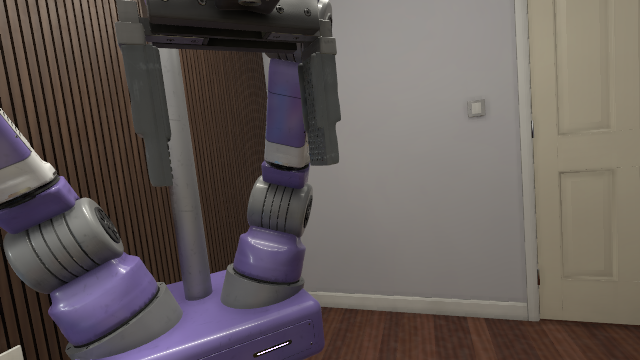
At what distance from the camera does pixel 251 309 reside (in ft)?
1.779

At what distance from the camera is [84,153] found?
0.940 m

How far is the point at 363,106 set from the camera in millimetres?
1888

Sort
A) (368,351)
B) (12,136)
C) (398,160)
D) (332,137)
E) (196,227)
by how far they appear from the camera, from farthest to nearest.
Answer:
(398,160) → (368,351) → (196,227) → (12,136) → (332,137)

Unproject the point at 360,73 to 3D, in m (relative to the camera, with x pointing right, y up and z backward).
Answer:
(0.243, 0.638, -1.870)

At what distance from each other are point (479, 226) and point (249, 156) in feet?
4.502

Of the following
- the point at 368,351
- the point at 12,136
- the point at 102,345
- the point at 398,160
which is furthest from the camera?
the point at 398,160

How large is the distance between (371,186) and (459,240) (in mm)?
592

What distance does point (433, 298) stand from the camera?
6.190ft

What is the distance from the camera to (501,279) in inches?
69.35

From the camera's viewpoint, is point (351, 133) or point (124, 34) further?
point (351, 133)

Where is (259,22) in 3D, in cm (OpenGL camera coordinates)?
(-3.4, 8.9, -17.7)

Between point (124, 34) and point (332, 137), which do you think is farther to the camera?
point (332, 137)

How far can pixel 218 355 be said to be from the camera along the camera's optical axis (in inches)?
18.50

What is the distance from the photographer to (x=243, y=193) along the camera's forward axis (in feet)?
5.676

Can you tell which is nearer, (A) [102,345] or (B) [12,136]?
(B) [12,136]

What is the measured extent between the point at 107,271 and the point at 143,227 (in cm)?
71.4

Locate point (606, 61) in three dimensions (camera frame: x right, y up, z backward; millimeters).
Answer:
(1383, 572, -1507)

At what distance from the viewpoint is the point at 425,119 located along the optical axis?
1.786 metres

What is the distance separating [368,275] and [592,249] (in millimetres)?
1192

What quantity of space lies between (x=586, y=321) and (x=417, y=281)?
2.840 ft

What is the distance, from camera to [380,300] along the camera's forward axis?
1989 mm

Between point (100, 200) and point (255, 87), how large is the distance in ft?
3.909
